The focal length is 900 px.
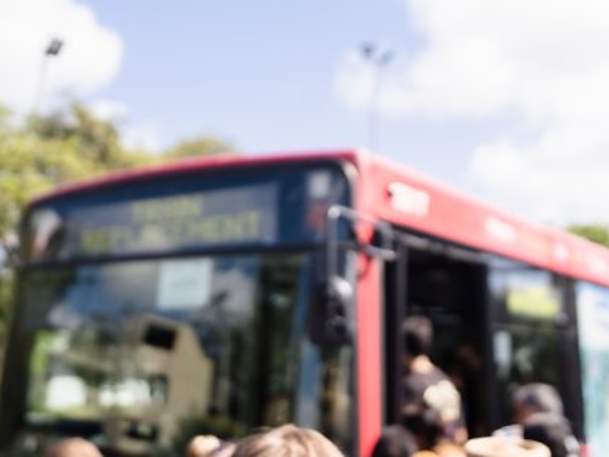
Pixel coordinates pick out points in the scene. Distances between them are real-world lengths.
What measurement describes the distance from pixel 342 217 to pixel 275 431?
2.75 meters

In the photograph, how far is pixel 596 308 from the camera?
8.29 meters

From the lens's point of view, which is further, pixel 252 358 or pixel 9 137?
pixel 9 137

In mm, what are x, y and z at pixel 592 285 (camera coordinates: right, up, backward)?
(2680, -524, -8329)

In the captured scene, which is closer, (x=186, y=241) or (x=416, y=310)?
(x=186, y=241)

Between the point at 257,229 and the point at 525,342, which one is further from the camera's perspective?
the point at 525,342

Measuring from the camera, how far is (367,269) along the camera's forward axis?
16.7 feet

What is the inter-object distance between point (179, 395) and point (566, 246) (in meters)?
4.23

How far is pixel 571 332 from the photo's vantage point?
7.63 meters

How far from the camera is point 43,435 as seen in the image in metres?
5.60

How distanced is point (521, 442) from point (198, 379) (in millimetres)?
2592

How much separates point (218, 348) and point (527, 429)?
179cm

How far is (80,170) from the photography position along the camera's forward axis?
2381 centimetres

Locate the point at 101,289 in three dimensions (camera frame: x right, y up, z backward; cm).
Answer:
(-128, -38, -571)

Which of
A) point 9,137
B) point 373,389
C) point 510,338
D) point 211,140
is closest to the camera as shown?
point 373,389

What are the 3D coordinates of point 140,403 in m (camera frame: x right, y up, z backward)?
(-0.94, -1.00, -5.28)

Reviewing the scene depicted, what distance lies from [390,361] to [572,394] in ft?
9.02

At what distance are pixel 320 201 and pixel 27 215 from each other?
2.36 metres

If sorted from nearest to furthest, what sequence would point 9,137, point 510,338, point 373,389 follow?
point 373,389
point 510,338
point 9,137

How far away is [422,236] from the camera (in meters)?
5.83

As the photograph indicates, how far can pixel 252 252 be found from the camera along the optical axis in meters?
5.20

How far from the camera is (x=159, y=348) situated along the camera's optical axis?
5.32 meters

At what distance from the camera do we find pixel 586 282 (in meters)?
8.20
